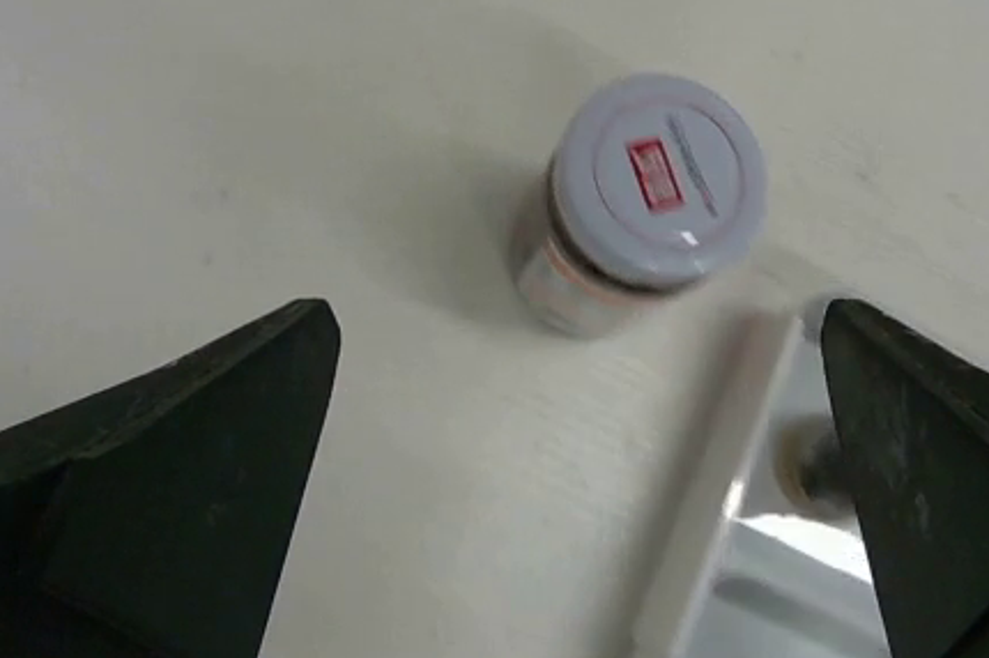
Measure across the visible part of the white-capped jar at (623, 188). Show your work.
Real size ≈ 5.7 cm
Edges: (581, 110), (678, 291)
Apparent size = √((678 − 581)² + (291 − 110)²) = 205 px
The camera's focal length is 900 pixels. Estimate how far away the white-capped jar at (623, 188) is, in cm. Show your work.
Distance from the camera = focal length × real size ÷ apparent size = 900 × 5.7 ÷ 205 = 25.0 cm
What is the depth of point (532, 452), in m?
0.312
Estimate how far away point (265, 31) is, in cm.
33.1
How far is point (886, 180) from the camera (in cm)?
38.5
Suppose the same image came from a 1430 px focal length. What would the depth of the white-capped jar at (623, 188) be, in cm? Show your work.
Distance from the camera = focal length × real size ÷ apparent size = 1430 × 5.7 ÷ 205 = 39.8 cm
